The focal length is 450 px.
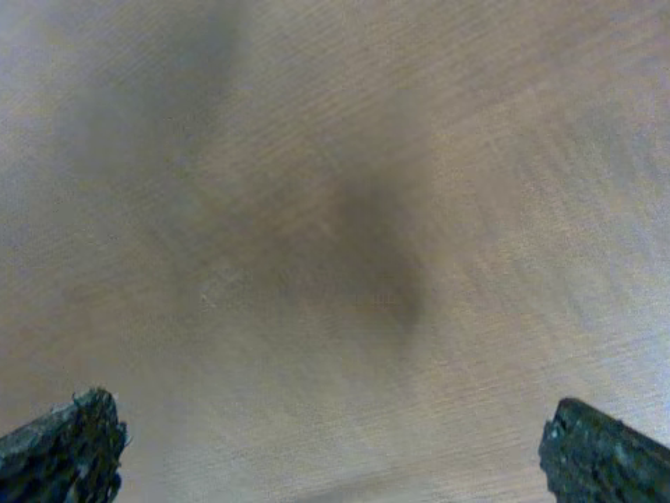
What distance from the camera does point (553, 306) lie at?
0.457 ft

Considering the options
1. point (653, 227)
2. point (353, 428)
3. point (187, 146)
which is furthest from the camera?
point (187, 146)

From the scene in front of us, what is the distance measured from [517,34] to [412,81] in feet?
0.11

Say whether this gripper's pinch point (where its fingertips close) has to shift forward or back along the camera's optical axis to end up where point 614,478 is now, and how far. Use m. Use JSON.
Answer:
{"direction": "back", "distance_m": 0.021}

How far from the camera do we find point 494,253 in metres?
0.14

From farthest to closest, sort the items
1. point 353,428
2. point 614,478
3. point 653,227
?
point 353,428
point 653,227
point 614,478

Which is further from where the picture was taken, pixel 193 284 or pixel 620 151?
pixel 193 284

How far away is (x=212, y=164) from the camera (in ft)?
0.60

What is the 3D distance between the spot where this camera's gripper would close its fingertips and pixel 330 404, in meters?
0.08

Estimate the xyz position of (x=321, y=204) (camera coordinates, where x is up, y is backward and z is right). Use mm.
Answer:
(17, -166, -5)

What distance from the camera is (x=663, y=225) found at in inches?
5.05

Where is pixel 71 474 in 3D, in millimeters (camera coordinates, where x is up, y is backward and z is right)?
(-39, -80, -46)

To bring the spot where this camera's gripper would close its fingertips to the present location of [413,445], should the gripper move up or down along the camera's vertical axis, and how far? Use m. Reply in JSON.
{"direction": "down", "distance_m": 0.033}

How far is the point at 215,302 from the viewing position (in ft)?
0.60

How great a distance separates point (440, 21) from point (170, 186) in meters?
0.12

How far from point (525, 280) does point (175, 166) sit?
0.14 m

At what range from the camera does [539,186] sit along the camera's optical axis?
5.49 inches

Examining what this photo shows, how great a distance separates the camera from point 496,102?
0.469 ft

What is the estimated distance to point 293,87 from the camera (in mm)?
168

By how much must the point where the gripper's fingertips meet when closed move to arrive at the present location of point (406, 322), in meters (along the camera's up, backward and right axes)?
(0.010, -0.061, 0.024)

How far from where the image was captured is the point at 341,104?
0.16 metres

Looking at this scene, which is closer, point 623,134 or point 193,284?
point 623,134

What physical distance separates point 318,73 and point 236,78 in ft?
0.12

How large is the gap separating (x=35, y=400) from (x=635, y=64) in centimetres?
28.6

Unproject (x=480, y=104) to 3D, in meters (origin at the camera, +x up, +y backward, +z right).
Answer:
(0.047, -0.145, 0.047)

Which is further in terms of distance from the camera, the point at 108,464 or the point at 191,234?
the point at 191,234

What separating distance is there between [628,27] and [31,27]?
0.820ft
